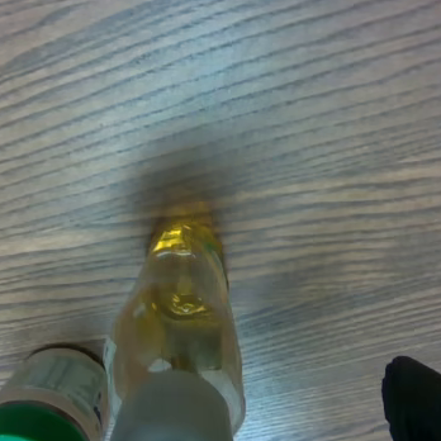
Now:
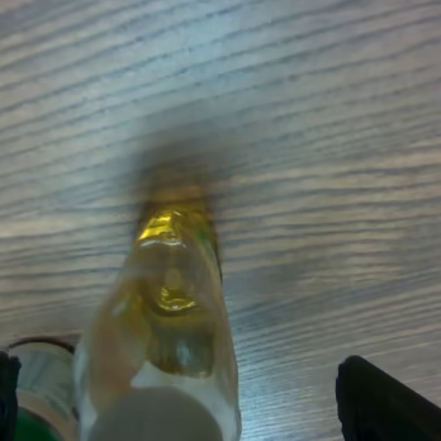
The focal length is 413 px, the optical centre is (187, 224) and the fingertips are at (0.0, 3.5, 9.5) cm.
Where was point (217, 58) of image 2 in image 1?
[220, 87]
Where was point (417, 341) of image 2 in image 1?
[412, 343]
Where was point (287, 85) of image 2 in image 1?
[284, 109]
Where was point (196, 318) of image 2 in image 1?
[206, 321]
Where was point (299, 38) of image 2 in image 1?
[295, 67]
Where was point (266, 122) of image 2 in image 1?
[266, 143]
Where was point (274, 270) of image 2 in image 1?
[277, 278]
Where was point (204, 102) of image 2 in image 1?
[209, 126]
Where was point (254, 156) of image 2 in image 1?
[256, 174]
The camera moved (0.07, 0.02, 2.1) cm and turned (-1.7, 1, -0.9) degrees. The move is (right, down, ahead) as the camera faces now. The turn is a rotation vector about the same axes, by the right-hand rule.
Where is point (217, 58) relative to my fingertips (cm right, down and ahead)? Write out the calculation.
Same point in image 1: (220, 87)
Lens distortion: small
Corrected for the turn = (220, 87) rotated by (1.7, -1, 0.9) degrees = (215, 74)
Disparity in y = 74 − 58 = 16 px
Pixels from centre = 74 − 224 = -150 px
Depth = (focal length × move down − pixels from centre × move ahead) ÷ disparity = (413 × 0.02 − (-150) × 2.1) ÷ 16 = (8.26 − (-315)) ÷ 16 = 323.26 ÷ 16 = 20.2 cm
Right of the camera = (x − centre x) × depth ÷ focal length = (217 − 187) × 20.2 ÷ 413 = 1.5 cm
Down from the camera = (y − centre y) × depth ÷ focal length = (58 − 224) × 20.2 ÷ 413 = -8.1 cm
Offset = (right, down, depth) − fingertips = (1.5, -8.1, 20.2) − (0.0, 3.5, 9.5) = (1.5, -11.6, 10.7) cm
Between the fingers? no
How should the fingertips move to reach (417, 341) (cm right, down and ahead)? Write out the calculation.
Same point in image 1: (412, 343)
Lens distortion: small
Corrected for the turn = (412, 343) rotated by (1.7, -1, 0.9) degrees = (399, 332)
Disparity in x = 399 − 417 = -18 px
Pixels from centre = 399 − 187 = 212 px
Depth = (focal length × move right − pixels from centre × move ahead) ÷ disparity = (413 × 0.07 − 212 × 2.1) ÷ (-18) = (28.91 − 445.2) ÷ (-18) = -416.29 ÷ (-18) = 23.1 cm
Right of the camera = (x − centre x) × depth ÷ focal length = (417 − 187) × 23.1 ÷ 413 = 12.9 cm
Down from the camera = (y − centre y) × depth ÷ focal length = (341 − 224) × 23.1 ÷ 413 = 6.5 cm
Offset = (right, down, depth) − fingertips = (12.9, 6.5, 23.1) − (0.0, 3.5, 9.5) = (12.9, 3.0, 13.6) cm
Between the fingers? no
